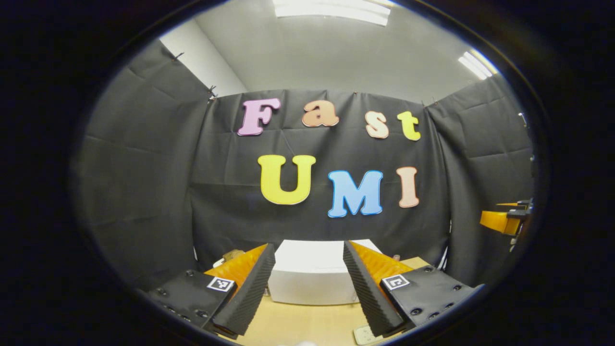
### depth of the surface at x=420, y=142
In centimetres, please.
98.8 cm

### depth of the surface at x=209, y=207
In centimetres, please.
81.3 cm

### depth of the surface at x=184, y=152
In centimetres, please.
75.6 cm

### depth of the surface at x=390, y=177
In centimetres, please.
93.0 cm

### depth of the surface at x=410, y=240
In centimetres, please.
81.0 cm

### depth of the surface at x=190, y=106
In centimetres, please.
77.0 cm

### How far does the camera sit from the surface at x=222, y=124 in centimetres?
96.9 cm

### Distance of the surface at x=222, y=124 relative to the surface at x=410, y=240 in centimetres?
167.5 cm

